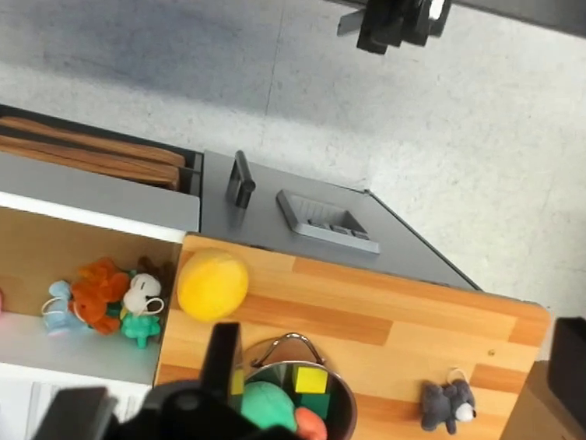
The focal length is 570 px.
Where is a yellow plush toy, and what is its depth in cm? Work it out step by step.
Position in the image: (212, 284)
Edge pixels: (206, 321), (220, 250)
Size in the image = √((220 − 206)² + (321 − 250)²) = 72 px
Actual size ≈ 6.8 cm
Depth = focal length × actual size ÷ size in the image = 570 × 6.8 ÷ 72 = 53.8 cm
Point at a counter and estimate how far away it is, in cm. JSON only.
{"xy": [342, 300], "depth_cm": 56.3}
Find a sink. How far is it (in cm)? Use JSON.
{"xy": [9, 248], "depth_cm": 59.2}
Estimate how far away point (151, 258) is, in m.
0.614
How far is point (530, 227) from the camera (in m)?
1.173
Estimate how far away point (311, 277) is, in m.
0.549
